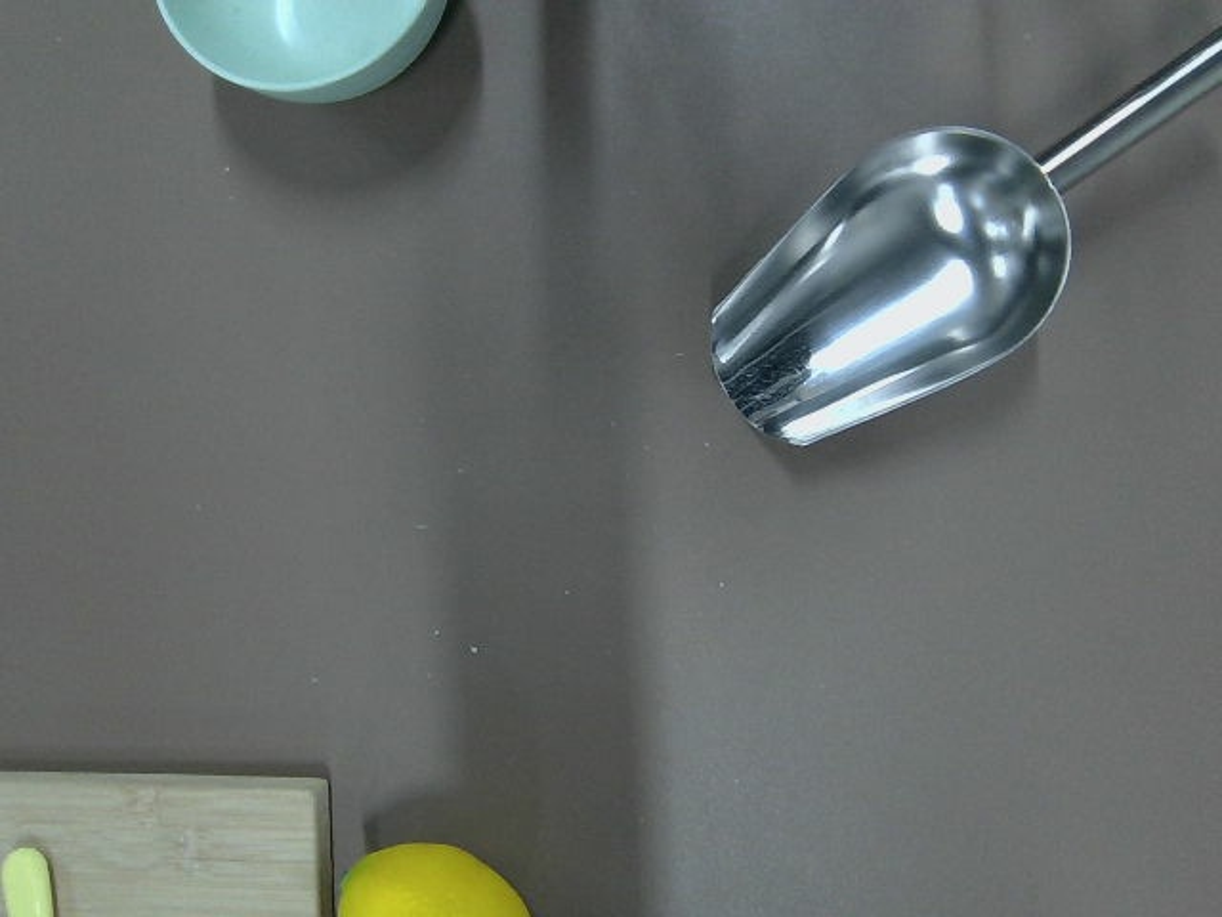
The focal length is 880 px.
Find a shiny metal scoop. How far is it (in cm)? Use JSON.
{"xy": [898, 285], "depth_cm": 36.2}
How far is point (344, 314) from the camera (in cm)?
42.3
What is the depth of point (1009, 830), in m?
0.377
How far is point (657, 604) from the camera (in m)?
0.399
